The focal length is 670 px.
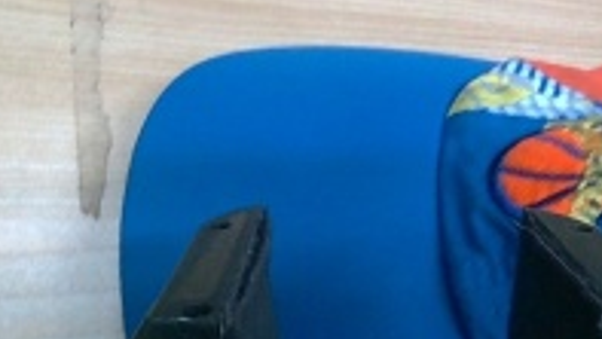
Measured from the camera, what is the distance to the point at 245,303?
8.6 centimetres

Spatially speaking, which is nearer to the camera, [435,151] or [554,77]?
[435,151]

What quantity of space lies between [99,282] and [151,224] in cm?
3.1

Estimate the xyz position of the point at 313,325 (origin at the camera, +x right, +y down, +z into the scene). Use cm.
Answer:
(0.3, 3.2, 13.5)

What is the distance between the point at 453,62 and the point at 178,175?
93 millimetres

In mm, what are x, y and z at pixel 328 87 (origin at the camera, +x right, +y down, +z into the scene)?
(8, -22, 180)

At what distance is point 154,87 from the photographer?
193 mm

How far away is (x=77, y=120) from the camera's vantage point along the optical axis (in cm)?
18.3

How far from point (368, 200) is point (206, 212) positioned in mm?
35

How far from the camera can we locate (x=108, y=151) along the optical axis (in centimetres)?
18.1

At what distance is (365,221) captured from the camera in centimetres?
14.3

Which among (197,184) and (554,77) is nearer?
(197,184)

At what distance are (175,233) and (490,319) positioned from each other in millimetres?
67

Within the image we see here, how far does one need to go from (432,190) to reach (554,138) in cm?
2.8

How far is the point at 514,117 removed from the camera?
0.153 meters

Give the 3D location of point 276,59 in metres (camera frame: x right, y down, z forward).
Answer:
(-0.007, -0.030, 0.191)

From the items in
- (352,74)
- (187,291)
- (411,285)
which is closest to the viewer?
(187,291)

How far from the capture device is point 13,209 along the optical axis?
16.8cm

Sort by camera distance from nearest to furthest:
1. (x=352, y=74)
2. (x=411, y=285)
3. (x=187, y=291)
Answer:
(x=187, y=291) < (x=411, y=285) < (x=352, y=74)

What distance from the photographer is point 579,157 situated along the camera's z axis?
131 mm

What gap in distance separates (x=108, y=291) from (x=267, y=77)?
0.069m

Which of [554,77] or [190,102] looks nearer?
[190,102]

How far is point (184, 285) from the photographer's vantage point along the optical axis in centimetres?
8.3
